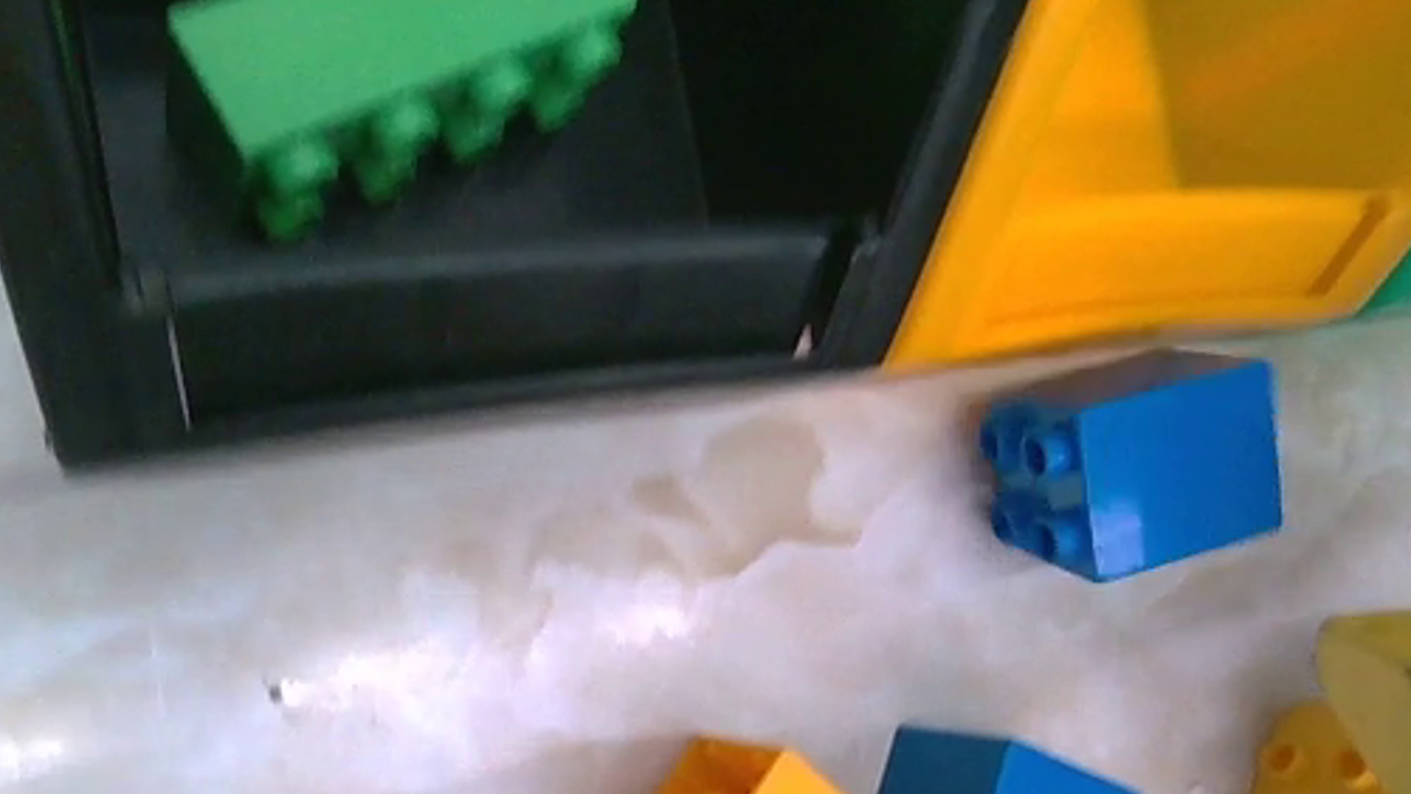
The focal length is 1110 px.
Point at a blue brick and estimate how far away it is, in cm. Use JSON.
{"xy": [1130, 465], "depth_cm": 19.4}
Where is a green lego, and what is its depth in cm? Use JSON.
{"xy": [398, 43], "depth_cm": 14.9}
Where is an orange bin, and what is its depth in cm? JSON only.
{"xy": [1260, 71], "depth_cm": 22.7}
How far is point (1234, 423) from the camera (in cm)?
20.0
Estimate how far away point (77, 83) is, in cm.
11.1
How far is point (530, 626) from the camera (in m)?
0.185
